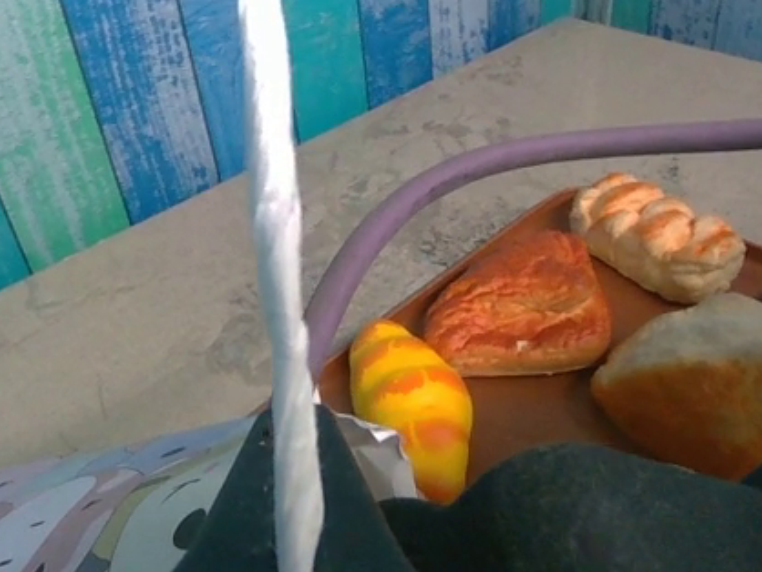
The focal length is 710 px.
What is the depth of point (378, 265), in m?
0.534
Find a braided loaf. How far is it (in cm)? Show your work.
Pixel: (655, 237)
Edges: (632, 281), (676, 197)
Span in pixels = √((676 - 632)² + (281 - 197)²) = 95 px
True span ≈ 6.3 cm
Depth = focal length × true span / span in pixels = 710 × 6.3 / 95 = 47.1 cm
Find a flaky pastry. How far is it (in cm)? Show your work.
Pixel: (524, 303)
Edges: (493, 251), (534, 374)
Span in pixels = √((534 - 493)² + (374 - 251)²) = 130 px
True span ≈ 7.9 cm
Depth = focal length × true span / span in pixels = 710 × 7.9 / 130 = 43.1 cm
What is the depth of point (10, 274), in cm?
58.7
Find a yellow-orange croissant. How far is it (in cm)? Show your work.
Pixel: (411, 398)
Edges: (357, 337), (468, 465)
Span in pixels = √((468 - 357)² + (465 - 337)²) = 169 px
True span ≈ 9.7 cm
Depth = focal length × true span / span in pixels = 710 × 9.7 / 169 = 40.8 cm
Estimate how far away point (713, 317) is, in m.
0.366
